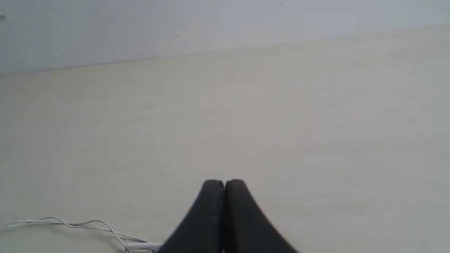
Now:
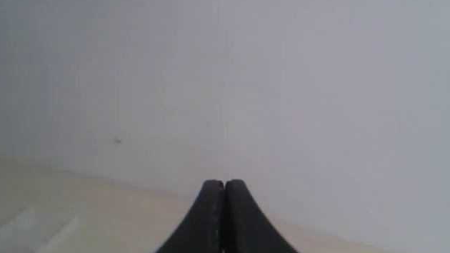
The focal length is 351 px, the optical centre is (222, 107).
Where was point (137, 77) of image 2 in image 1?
out of view
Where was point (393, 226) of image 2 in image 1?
[305, 14]
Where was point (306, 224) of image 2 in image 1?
[226, 46]
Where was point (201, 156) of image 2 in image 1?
[97, 9]
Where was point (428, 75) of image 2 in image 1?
out of view
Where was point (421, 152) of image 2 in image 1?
out of view
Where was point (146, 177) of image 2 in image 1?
[47, 59]
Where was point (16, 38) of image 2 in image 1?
out of view
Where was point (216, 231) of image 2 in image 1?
on the gripper
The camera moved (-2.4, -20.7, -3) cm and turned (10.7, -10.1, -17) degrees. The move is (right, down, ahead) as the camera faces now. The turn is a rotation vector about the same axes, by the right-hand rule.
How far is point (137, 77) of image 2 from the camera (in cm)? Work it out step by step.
Match in image 1: out of view, so can't triangulate
Depth ≈ 75.0 cm
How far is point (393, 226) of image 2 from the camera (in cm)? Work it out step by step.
Match in image 1: (305, 14)
Lens distortion: small
Corrected for the turn = (305, 14) rotated by (-10.7, 10.1, 17) degrees = (385, 116)
Parallax in y = 116 - 226 = -110 px
Pixels from centre = 116 - 107 = 9 px
Depth = (focal length · move down - pixels from centre · move ahead) / parallax = (351 · (-20.7) - 9 · (-3)) / (-110) = (-7265.7 - (-27)) / (-110) = -7238.7 / (-110) = 65.8 cm
